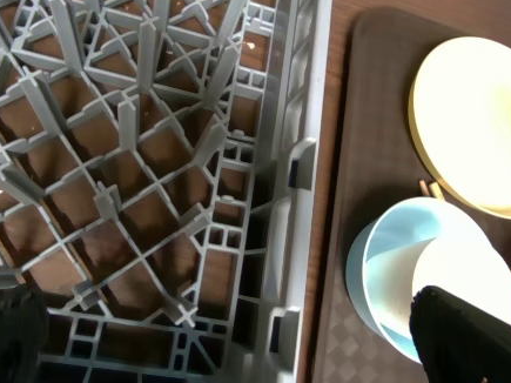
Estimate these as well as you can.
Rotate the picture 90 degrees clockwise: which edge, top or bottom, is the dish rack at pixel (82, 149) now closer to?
top
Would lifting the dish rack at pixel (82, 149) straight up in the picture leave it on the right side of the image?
no
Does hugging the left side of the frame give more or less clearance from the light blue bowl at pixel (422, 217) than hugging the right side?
more
